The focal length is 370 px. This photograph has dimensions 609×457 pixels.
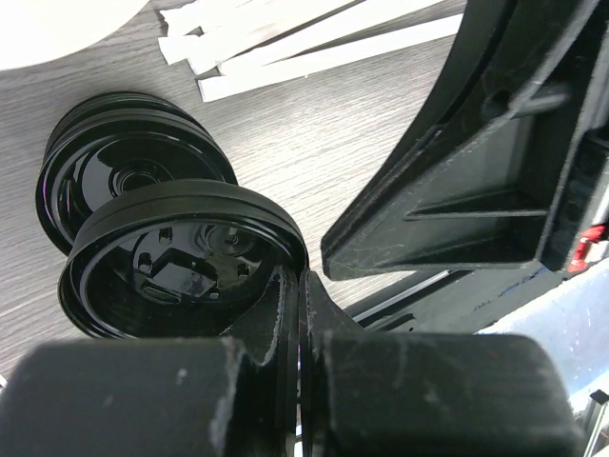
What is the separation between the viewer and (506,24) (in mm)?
113

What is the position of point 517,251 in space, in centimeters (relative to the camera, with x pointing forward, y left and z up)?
(14.4, -8.2, -0.8)

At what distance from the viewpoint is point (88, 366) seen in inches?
1.28

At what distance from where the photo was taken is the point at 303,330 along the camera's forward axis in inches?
3.41

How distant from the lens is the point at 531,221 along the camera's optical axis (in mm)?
136

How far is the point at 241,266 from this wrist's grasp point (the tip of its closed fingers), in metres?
0.02

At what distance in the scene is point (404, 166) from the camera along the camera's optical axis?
13.0cm

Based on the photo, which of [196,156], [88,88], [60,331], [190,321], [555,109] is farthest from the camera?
[60,331]

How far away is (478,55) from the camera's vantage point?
11.9 centimetres

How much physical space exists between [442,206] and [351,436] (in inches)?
4.62

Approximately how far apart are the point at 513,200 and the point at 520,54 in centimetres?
5.1

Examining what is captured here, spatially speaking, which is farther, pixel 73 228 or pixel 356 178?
pixel 356 178

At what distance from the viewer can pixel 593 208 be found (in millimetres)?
119

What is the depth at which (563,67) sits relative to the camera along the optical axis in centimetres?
10.8

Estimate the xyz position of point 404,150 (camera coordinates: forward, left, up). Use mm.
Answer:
(135, -36, 29)

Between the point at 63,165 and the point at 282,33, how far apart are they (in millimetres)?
151

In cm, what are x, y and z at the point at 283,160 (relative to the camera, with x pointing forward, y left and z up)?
(27.4, 1.6, 5.1)

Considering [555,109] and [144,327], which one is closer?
[555,109]

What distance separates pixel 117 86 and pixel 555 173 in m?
0.22

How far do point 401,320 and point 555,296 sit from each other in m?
0.28

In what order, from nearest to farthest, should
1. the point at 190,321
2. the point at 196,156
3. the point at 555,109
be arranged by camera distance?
the point at 555,109 < the point at 190,321 < the point at 196,156

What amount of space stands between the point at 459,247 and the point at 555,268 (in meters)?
0.03

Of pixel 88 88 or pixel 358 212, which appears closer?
pixel 358 212

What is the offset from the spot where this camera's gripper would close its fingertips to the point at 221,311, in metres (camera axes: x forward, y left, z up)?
(0.012, 0.033, -0.017)

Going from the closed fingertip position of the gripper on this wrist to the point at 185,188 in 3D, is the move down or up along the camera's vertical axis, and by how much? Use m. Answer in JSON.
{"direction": "up", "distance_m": 0.032}

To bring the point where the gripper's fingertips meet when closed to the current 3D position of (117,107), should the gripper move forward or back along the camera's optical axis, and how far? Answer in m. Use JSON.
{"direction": "forward", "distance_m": 0.036}

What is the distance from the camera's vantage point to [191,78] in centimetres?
22.6
